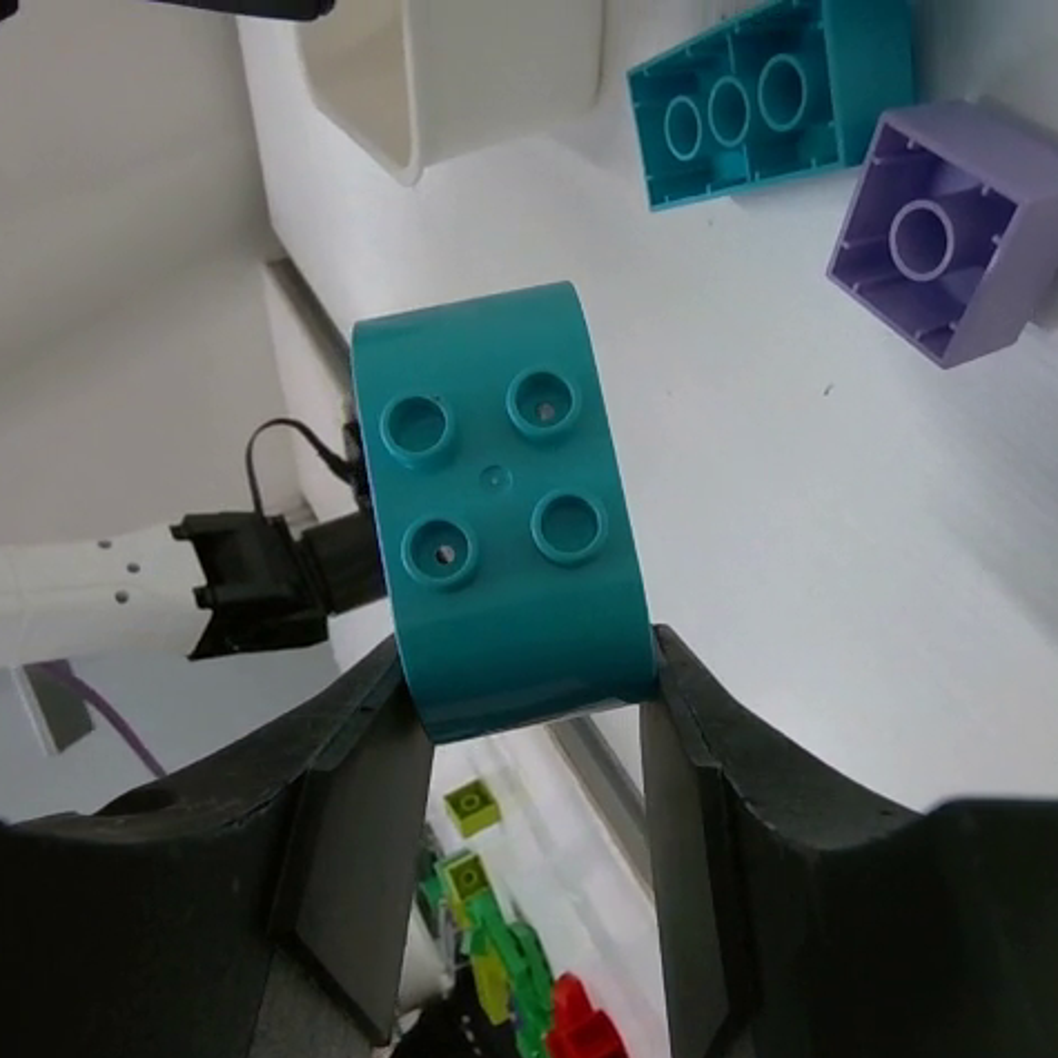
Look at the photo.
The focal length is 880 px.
**Question:** If someone looks at this photo as it is, which side, right or left, should they search for the purple brick at <967, 212>?
**Answer:** right

**Question:** Which way should the purple brick at <967, 212> be pushed to move it toward the nearest side edge of the photo, right or left?
**Answer:** right

